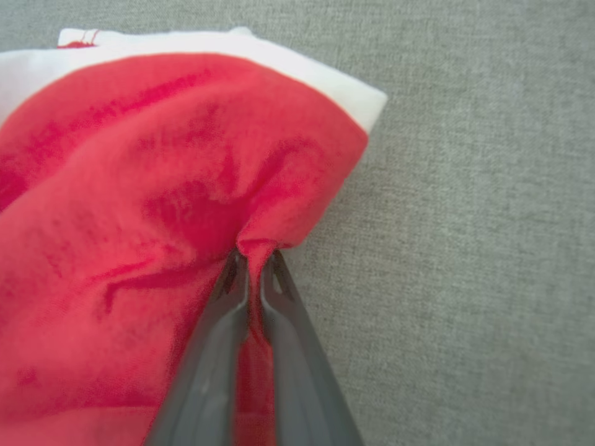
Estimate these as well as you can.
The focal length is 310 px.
Operator: What's the range from the camera to the spot at pixel (x=413, y=314)?
Robot: ~94 mm
Operator: Looking at this photo, what's the depth of the spot at pixel (x=589, y=344)?
Robot: ~88 mm
Operator: In three-dimensional space, how far apart are the spot at pixel (x=572, y=275) and the spot at pixel (x=513, y=251)?
Robot: ~17 mm
Operator: Need depth of the spot at pixel (x=512, y=211) from the camera.
Robot: ~95 mm
Operator: From the camera's point of view, is the spot at pixel (x=318, y=274) more than 69 mm away?
Robot: yes
Operator: Can you tell how far the spot at pixel (x=572, y=275) is from the camera?
Robot: ~91 mm
Operator: What's the distance from my viewpoint to the spot at pixel (x=502, y=300)?
Robot: ~92 mm
